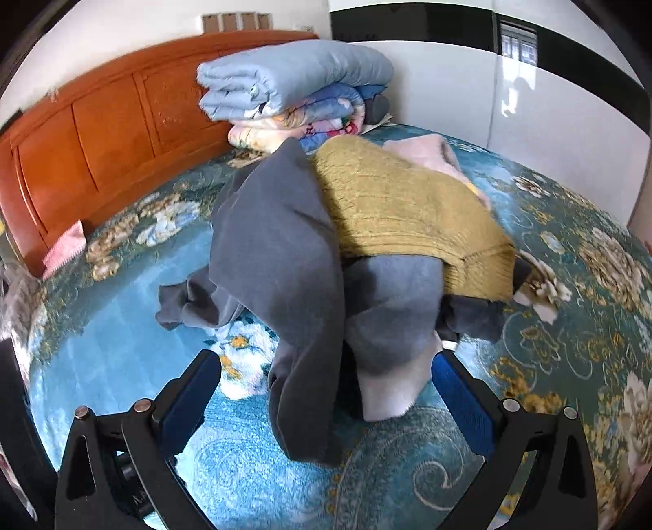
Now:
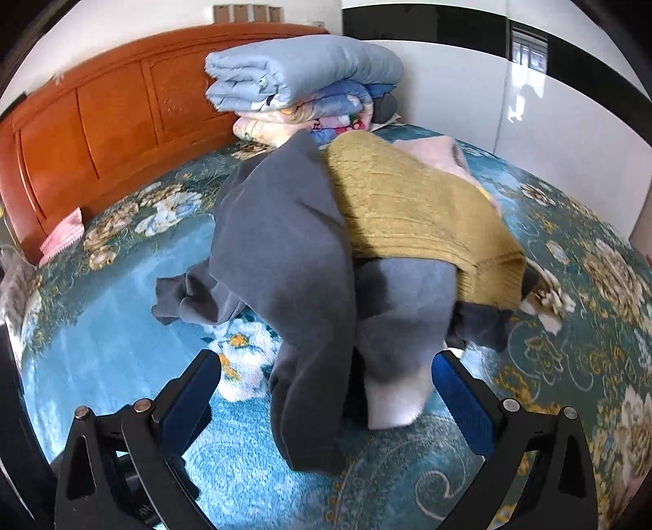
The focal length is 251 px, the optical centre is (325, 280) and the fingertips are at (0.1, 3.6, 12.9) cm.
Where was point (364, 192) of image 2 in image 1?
[351, 194]
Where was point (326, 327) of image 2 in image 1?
[317, 325]
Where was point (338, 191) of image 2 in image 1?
[325, 195]
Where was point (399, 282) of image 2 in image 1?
[388, 279]
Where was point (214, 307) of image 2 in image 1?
[215, 311]
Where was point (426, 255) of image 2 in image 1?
[413, 251]
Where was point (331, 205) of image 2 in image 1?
[319, 209]
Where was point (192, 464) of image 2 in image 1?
[197, 461]
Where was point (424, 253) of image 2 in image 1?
[411, 250]
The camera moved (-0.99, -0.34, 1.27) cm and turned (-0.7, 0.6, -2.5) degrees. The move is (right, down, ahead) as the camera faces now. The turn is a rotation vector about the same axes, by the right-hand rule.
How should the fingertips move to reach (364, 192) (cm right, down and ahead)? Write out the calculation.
Same point in image 1: (351, 194)
Lens distortion: too large to triangulate
Depth by eye ≈ 23.5 cm
Right of the camera ≈ 3.9 cm
Down from the camera ≈ -8.7 cm
From the fingertips = (right, down, depth) - fingertips = (3.9, -8.7, 23.5) - (0.1, 3.6, 12.9) = (3.8, -12.3, 10.6) cm
Between the fingers? no
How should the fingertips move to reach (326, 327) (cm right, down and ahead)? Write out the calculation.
Same point in image 1: (317, 325)
Lens distortion: small
Corrected for the turn = (317, 325) rotated by (0.7, -0.6, 2.5) degrees = (313, 321)
Disparity in x = 313 - 326 = -13 px
Pixels from centre = 313 - 325 = -12 px
Depth = (focal length · move right - pixels from centre · move ahead) / disparity = (251 · (-0.99) - (-12) · 1.27) / (-13) = (-248.49 - (-15.24)) / (-13) = -233.25 / (-13) = 17.9 cm
Right of the camera = (x - centre x) · depth / focal length = (326 - 325) · 17.9 / 251 = 0.1 cm
Down from the camera = (y - centre y) · depth / focal length = (327 - 280) · 17.9 / 251 = 3.4 cm
From the fingertips = (right, down, depth) - fingertips = (0.1, 3.4, 17.9) - (0.1, 3.6, 12.9) = (0.0, -0.2, 5.0) cm
Between the fingers? no
